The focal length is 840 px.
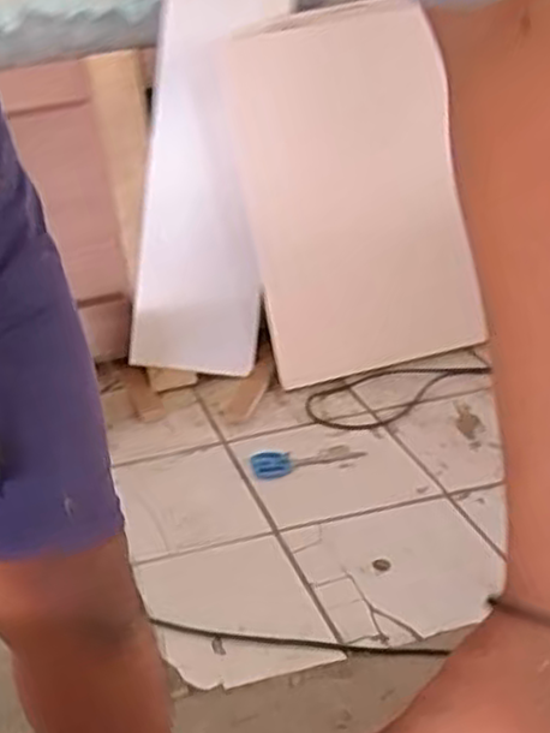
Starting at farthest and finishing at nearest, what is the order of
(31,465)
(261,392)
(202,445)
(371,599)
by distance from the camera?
(261,392) → (202,445) → (371,599) → (31,465)

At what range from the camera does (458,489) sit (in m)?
1.47

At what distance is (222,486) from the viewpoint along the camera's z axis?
1489 millimetres

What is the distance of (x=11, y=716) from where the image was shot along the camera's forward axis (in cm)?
103.4

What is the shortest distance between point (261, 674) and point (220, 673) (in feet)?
0.18

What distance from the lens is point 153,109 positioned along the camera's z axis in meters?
1.81

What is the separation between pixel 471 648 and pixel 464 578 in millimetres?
982

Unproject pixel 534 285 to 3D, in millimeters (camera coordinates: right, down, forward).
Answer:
(93, -27, 329)

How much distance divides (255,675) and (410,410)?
739 mm

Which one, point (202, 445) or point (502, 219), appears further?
point (202, 445)

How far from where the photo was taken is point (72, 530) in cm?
50.0

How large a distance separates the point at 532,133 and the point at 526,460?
0.12 m

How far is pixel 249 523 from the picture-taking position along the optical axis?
140.6 cm

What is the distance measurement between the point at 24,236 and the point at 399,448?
3.844 feet

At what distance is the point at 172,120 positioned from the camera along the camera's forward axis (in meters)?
1.82

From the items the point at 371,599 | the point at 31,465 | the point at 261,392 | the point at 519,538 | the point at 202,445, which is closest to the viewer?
the point at 519,538

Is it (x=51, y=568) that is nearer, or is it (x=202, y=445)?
(x=51, y=568)

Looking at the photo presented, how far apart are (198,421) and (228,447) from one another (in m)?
0.12

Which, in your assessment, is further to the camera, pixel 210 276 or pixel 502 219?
pixel 210 276

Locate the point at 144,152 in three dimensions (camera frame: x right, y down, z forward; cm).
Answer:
(-27.4, -43.2, 181.2)

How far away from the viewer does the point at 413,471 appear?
152.5 centimetres

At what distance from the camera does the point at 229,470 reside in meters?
1.51

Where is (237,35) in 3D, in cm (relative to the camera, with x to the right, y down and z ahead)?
(-8.7, -66.1, 186.4)
